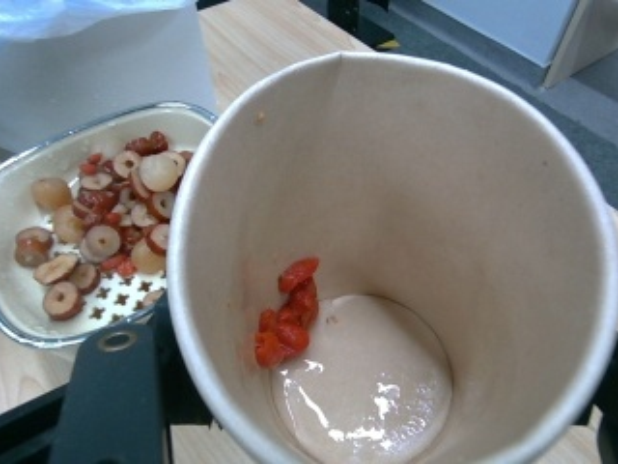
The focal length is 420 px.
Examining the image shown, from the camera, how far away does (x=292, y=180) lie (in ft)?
0.405

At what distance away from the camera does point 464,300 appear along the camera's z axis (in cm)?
14.2

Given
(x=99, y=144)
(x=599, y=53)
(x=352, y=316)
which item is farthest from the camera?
(x=599, y=53)

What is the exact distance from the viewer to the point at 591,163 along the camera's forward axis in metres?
1.224

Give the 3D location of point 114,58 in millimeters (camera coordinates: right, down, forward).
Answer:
(-128, -115, 284)

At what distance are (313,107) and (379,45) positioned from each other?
5.635ft

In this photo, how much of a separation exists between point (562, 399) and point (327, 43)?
1.832ft

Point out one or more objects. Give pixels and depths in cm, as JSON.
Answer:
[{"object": "cup", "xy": [404, 194], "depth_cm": 13.6}]

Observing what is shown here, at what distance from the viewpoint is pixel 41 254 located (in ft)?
0.747

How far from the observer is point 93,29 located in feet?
0.851

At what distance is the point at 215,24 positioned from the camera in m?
0.590

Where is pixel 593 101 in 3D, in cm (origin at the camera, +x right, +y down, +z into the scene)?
(98.7, -45.2, 139.6)

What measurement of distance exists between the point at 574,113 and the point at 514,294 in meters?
1.579

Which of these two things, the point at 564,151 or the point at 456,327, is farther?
the point at 456,327

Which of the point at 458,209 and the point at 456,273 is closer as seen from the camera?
the point at 458,209

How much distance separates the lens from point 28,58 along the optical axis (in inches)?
10.06

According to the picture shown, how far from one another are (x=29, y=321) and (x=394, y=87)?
19.1 centimetres

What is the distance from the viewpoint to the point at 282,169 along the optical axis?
0.113 metres
